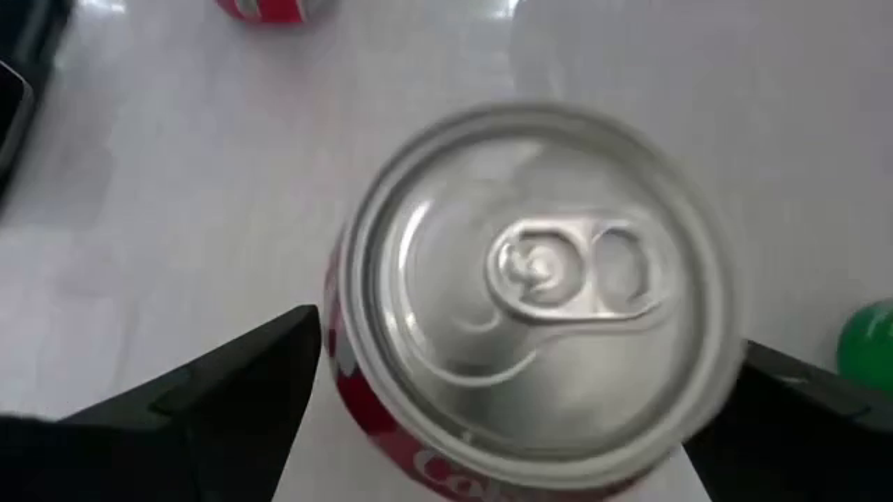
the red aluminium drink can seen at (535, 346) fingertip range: 5.0 cm
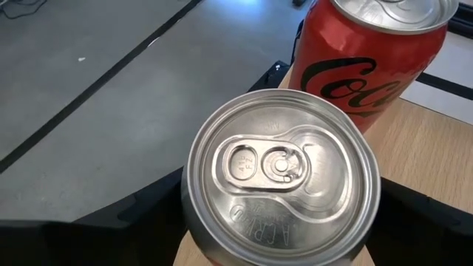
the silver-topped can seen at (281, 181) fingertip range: 3.7 cm
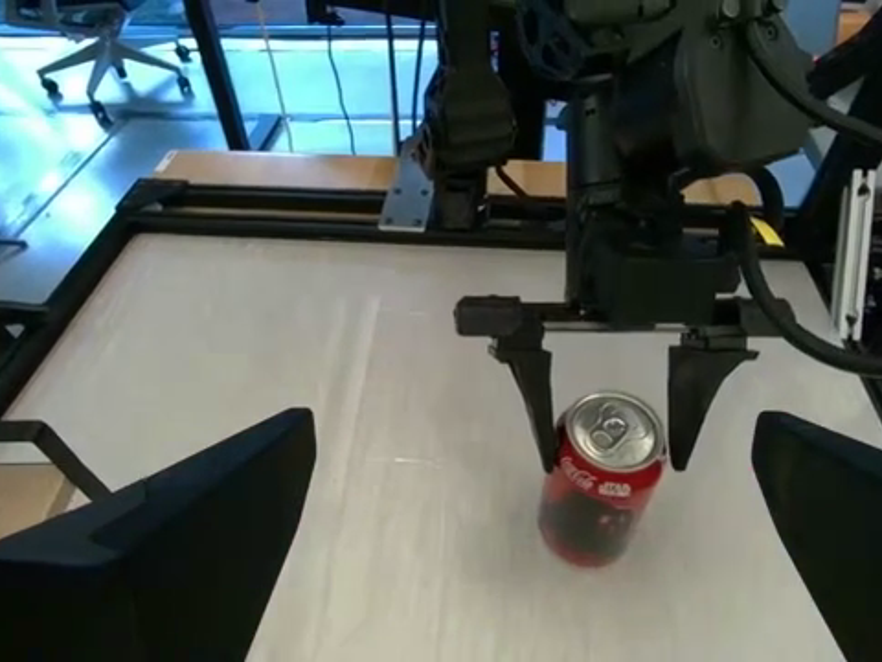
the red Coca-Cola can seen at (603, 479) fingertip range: 22.9 cm
